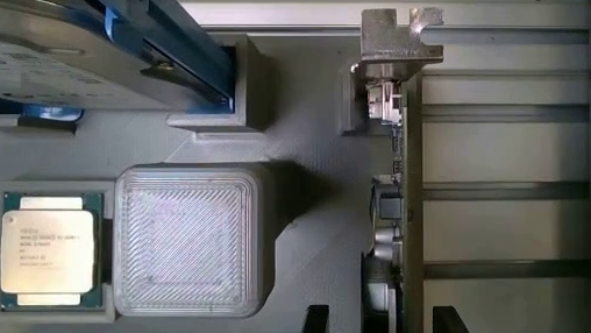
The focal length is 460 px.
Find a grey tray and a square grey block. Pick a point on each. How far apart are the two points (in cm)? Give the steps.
Grey tray: at (313, 126), depth ≈ 22.6 cm
Square grey block: at (186, 241), depth ≈ 8.3 cm
Difference across the image ≈ 2.9 cm
Depth difference = 22.6 − 8.3 = 14.3 cm
Distance = √(difference across the image² + depth difference²) = √(2.9² + 14.3²) = 14.6 cm
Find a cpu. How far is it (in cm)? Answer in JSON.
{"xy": [45, 248], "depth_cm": 20.5}
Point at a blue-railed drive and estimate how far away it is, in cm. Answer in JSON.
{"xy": [43, 57], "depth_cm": 12.2}
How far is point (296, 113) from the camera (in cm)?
22.6
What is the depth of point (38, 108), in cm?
21.1
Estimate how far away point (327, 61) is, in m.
0.228
